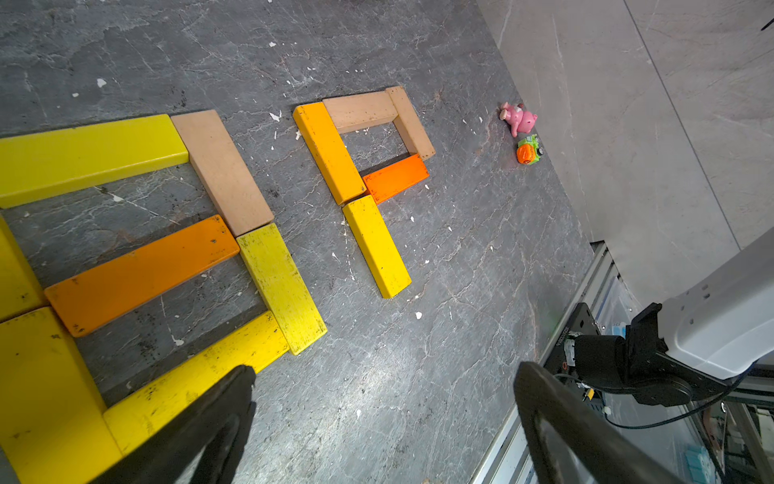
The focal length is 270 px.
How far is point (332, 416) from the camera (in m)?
0.21
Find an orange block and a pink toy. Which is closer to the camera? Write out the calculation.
Orange block: pixel (114, 288), depth ≈ 15.0 cm
Pink toy: pixel (520, 118), depth ≈ 47.3 cm
Comparison: 15.0 < 47.3
Closer to the camera: orange block
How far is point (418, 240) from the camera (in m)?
0.30
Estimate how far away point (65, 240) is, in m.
0.15
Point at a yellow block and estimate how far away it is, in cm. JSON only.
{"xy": [143, 140], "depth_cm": 17.4}
